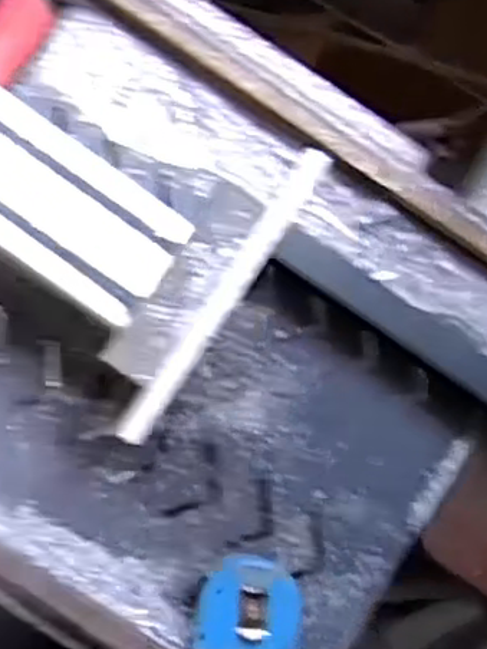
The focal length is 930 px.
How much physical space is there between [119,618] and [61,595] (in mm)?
42

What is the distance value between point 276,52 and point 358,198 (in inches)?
5.07

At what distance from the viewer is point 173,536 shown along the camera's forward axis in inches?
24.69

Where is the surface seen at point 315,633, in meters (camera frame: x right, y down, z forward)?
(0.048, 0.209, 0.629)

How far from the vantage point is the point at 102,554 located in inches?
24.18

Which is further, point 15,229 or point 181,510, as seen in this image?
point 181,510

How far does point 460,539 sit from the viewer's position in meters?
0.683

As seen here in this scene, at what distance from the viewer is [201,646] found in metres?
0.596

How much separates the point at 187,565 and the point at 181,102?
32.3cm

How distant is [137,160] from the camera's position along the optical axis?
2.137 ft

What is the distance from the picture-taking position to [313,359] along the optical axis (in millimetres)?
658

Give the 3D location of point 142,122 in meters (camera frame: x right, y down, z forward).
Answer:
(-0.072, -0.144, 0.662)

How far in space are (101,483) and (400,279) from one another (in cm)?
25.5

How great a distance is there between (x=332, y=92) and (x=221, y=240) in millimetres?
217

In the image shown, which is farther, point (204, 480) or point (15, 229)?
point (204, 480)

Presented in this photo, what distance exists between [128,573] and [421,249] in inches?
12.07

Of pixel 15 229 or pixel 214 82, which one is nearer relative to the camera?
pixel 15 229

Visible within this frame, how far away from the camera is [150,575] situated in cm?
61.7

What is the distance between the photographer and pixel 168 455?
0.630 metres

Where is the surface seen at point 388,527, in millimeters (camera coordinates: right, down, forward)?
(101, 142, 658)

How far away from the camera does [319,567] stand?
2.111ft
